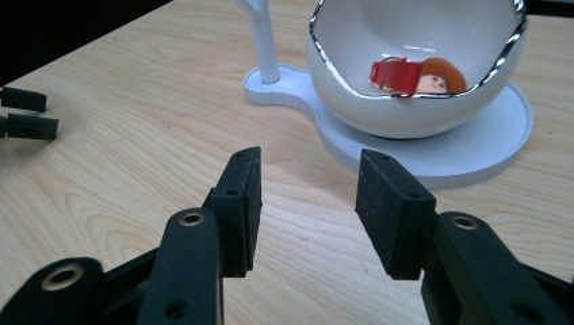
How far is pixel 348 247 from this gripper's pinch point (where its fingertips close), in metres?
0.09

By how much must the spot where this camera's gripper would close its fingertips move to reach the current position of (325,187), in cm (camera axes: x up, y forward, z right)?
(-1.2, 10.9, 2.1)

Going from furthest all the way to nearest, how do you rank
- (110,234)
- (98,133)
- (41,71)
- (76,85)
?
(41,71) → (76,85) → (98,133) → (110,234)

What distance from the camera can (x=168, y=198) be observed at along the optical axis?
0.24 m

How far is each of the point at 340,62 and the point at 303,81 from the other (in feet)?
0.18

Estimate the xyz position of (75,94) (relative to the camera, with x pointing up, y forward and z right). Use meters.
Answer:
(0.090, 0.385, -0.279)

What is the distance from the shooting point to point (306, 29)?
0.42m

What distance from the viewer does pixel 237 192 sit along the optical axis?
77mm

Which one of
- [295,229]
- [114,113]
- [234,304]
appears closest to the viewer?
[234,304]

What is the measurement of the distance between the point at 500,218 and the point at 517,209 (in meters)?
0.01

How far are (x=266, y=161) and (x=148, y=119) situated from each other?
0.16 m

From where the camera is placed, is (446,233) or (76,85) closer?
(446,233)

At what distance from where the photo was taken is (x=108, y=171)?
272 mm

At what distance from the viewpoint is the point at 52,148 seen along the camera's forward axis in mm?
310

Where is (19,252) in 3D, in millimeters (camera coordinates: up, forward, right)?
(-69, 223, -203)

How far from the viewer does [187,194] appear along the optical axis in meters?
0.24

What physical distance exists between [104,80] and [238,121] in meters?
0.24

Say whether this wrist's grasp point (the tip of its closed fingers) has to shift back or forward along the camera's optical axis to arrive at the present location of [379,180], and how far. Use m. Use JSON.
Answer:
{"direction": "back", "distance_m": 0.023}

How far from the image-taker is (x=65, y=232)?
23.0 centimetres

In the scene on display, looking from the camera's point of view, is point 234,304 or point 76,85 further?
point 76,85

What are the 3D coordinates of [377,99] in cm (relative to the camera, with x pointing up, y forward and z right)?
(3.7, 17.4, 5.4)

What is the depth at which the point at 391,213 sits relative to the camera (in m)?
0.08

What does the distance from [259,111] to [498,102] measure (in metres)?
0.21

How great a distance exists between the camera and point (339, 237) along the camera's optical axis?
0.19 meters

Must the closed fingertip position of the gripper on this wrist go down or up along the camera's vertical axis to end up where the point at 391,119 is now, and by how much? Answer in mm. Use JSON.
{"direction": "up", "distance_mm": 33}

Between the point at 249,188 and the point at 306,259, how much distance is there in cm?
11.9

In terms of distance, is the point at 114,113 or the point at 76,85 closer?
the point at 114,113
